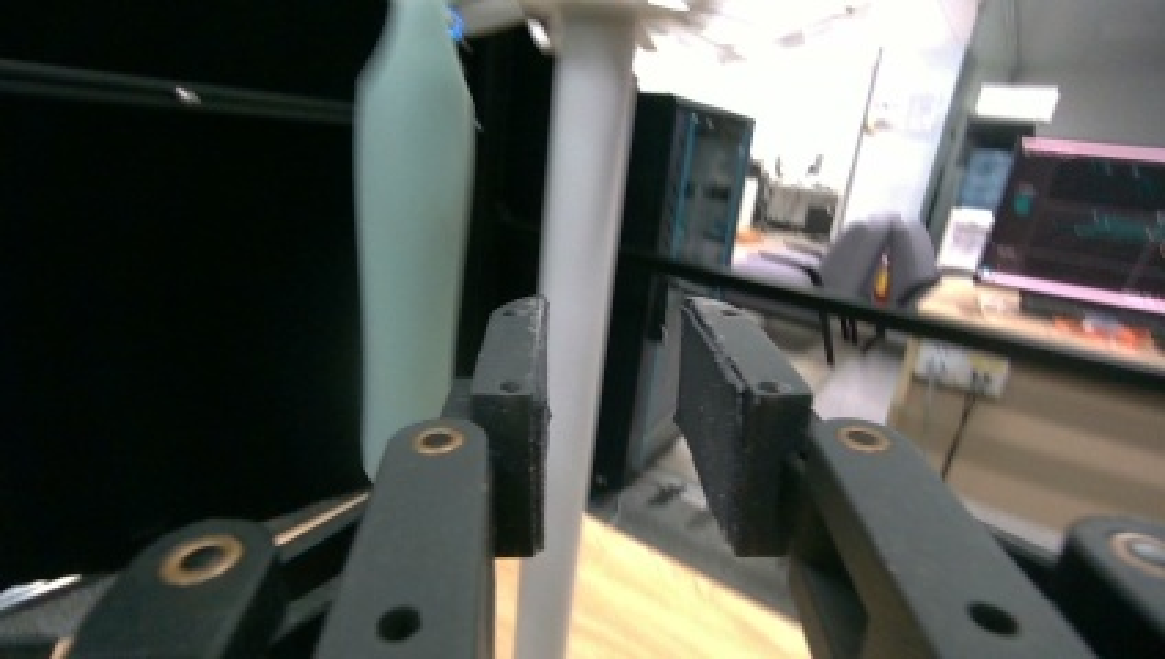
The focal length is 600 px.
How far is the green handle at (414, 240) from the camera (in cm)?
13.5
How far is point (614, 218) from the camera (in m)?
0.153
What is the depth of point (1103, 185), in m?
1.338
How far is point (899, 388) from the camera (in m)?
1.400
